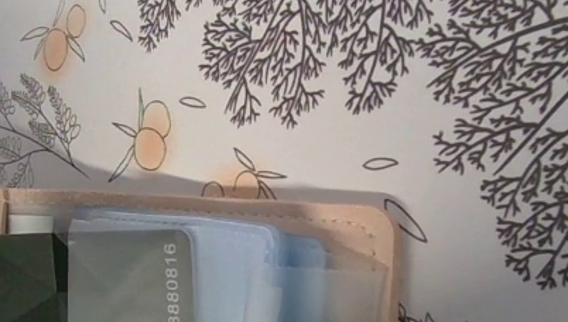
depth order the spot at pixel (x=84, y=321) vs the spot at pixel (x=249, y=319) - farther: The spot at pixel (x=84, y=321)
depth order the spot at pixel (x=10, y=84) vs the spot at pixel (x=435, y=81) - farther: The spot at pixel (x=10, y=84)
distance the spot at pixel (x=458, y=192) to the spot at pixel (x=10, y=84): 137 mm
the spot at pixel (x=458, y=192) depth (from camera): 86 mm
direct distance the spot at pixel (x=84, y=321)–the spot at pixel (x=249, y=319): 45 mm
the spot at pixel (x=503, y=102) to the spot at pixel (x=564, y=293) dist: 26 mm
the spot at pixel (x=564, y=293) camera range: 76 mm
the spot at pixel (x=503, y=102) z distance from camera: 83 mm
